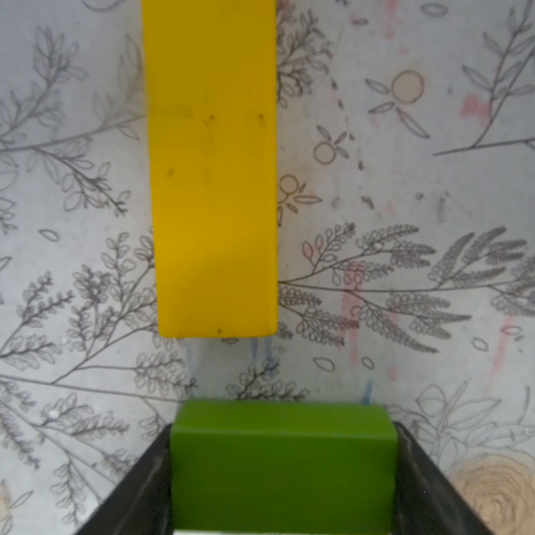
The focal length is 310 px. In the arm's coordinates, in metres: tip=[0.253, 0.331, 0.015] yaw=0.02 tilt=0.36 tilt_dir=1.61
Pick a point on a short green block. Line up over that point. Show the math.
Short green block: at (276, 468)
Where the gripper would land: (284, 440)
Error right in the picture ≈ -0.002 m
Error up in the picture ≈ 0.002 m
Picture right, in the arm's axes = (cos(yaw), sin(yaw)) = (cos(0.02), sin(0.02)) = (1.000, 0.020)
Picture up, in the arm's axes = (-sin(yaw), cos(yaw)) = (-0.020, 1.000)
Move = error right · picture right + error up · picture up = -0.002 · (1.000, 0.020) + 0.002 · (-0.020, 1.000) = (-0.002, 0.002) m
Goal = tip + move = (0.253, 0.331) + (-0.002, 0.002) = (0.251, 0.333) m
Distance to move = √((-0.002)² + 0.002²) = 0.003 m
Lined up before the move (within 0.02 m)? 0.003 < 0.02, so yes
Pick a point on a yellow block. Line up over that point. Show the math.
Yellow block: at (208, 26)
Where the gripper would land: (284, 440)
Error right in the picture ≈ -0.018 m
Error up in the picture ≈ 0.101 m
Picture right, in the arm's axes = (cos(yaw), sin(yaw)) = (cos(0.02), sin(0.02)) = (1.000, 0.020)
Picture up, in the arm's axes = (-sin(yaw), cos(yaw)) = (-0.020, 1.000)
Move = error right · picture right + error up · picture up = -0.018 · (1.000, 0.020) + 0.101 · (-0.020, 1.000) = (-0.020, 0.101) m
Goal = tip + move = (0.253, 0.331) + (-0.020, 0.101) = (0.233, 0.432) m
Distance to move = √((-0.020)² + 0.101²) = 0.103 m
Lined up before the move (within 0.02 m)? 0.103 ≥ 0.02, so no
